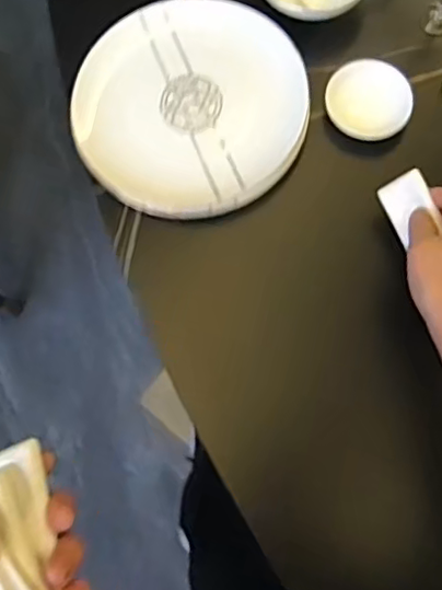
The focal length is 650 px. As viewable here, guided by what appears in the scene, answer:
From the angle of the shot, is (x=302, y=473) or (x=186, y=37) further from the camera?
(x=302, y=473)

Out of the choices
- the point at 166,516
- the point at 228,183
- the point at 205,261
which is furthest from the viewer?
the point at 166,516

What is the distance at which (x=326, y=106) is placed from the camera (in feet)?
1.777

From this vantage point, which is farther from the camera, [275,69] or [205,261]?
[205,261]

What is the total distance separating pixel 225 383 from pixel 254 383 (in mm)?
36

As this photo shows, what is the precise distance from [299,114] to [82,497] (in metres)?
0.934

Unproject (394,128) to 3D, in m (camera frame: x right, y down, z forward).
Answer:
(0.147, -0.141, 0.533)

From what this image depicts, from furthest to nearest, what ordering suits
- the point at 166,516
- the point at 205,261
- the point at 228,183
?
the point at 166,516
the point at 205,261
the point at 228,183

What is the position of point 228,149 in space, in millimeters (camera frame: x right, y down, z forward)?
(6, -124, 545)

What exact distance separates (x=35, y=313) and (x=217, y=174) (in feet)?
2.887

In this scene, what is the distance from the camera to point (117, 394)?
1300mm

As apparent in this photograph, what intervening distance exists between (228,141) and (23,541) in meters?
0.324

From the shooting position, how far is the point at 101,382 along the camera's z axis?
130.1 cm

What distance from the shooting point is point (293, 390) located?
33.76 inches

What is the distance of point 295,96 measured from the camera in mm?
538

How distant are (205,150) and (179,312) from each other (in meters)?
0.329

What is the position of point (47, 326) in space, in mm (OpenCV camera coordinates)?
(-332, 51, 1326)

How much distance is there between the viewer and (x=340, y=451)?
842 mm

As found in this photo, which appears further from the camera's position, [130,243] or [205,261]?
[205,261]

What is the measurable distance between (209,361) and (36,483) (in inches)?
18.79

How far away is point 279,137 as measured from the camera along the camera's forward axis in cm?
53.9

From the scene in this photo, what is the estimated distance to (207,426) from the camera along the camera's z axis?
0.869 metres

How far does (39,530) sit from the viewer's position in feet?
1.248
